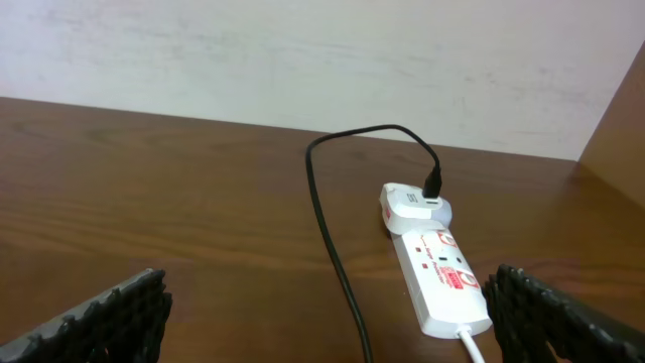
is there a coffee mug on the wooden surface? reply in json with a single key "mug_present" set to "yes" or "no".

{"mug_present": "no"}

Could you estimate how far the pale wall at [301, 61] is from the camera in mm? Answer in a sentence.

In camera coordinates, the pale wall at [301, 61] has a depth of 552mm.

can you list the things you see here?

a white power strip, a black cable, a white cord, a brown wooden surface, a pale wall and two dark gripper fingers.

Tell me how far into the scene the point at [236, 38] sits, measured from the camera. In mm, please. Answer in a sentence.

From the viewpoint of this photo, the point at [236, 38] is 534mm away.

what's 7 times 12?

it's 84

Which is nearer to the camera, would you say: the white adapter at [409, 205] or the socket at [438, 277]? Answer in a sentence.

Of the two, the white adapter at [409, 205] and the socket at [438, 277], the one nearest the camera is the socket.

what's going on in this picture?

a white power strip with a black cable plugged into its end sits on a brown wooden surface, with dark gripper fingers at the bottom corners.

